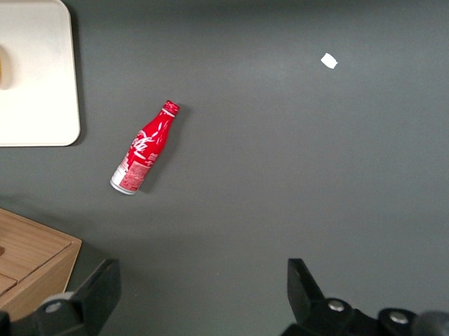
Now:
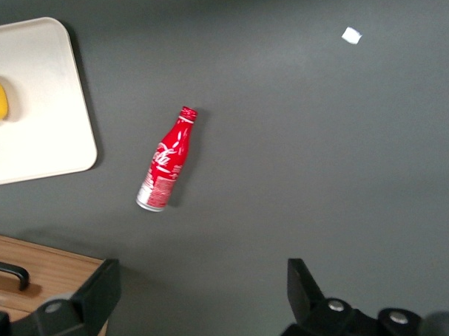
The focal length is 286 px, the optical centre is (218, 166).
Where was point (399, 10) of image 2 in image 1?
[372, 46]
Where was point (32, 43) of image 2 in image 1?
[33, 18]
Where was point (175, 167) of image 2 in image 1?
[151, 155]
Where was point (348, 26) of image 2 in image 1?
[327, 52]
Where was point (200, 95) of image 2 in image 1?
[185, 92]
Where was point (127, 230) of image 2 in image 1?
[97, 208]
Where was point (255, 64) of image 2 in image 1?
[239, 72]
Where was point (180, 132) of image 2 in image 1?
[160, 123]
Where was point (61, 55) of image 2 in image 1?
[59, 34]
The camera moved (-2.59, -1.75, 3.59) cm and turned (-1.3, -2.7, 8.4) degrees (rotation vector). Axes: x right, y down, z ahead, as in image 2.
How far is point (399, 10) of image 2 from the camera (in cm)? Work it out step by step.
Match in image 1: (372, 46)
Lens distortion: small
Corrected for the turn = (372, 46) rotated by (1.3, 2.7, -8.4) degrees = (371, 12)
Disparity in x = 371 - 399 = -28 px
Pixels from centre = 371 - 218 = 153 px
Depth = (focal length × move right - pixels from centre × move ahead) / disparity = (286 × (-2.59) - 153 × 3.59) / (-28) = (-740.74 - 549.27) / (-28) = -1290.01 / (-28) = 46.1 cm
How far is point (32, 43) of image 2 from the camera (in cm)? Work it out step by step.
Match in image 1: (33, 18)
Lens distortion: small
Corrected for the turn = (33, 18) rotated by (1.3, 2.7, -8.4) degrees = (30, 42)
Disparity in x = 30 - 32 = -2 px, too small to triangulate
Depth by eye ≈ 49.5 cm
